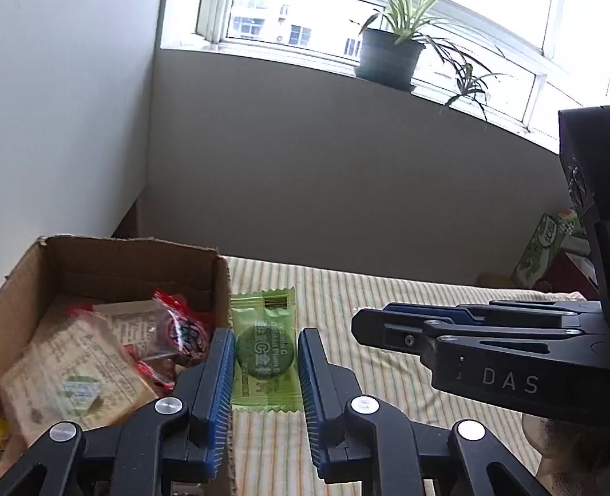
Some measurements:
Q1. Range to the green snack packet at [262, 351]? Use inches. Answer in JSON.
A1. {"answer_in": 4.7}

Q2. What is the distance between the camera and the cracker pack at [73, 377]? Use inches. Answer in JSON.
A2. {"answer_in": 5.9}

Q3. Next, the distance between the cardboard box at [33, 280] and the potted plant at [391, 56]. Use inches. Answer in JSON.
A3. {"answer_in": 28.7}

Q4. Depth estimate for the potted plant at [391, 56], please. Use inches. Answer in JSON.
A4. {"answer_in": 25.6}

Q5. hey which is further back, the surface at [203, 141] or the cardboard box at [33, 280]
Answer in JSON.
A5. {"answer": "surface at [203, 141]"}

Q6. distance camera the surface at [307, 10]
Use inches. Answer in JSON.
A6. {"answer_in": 47.1}

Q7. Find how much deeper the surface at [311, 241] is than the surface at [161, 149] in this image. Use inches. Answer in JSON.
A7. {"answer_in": 6.4}

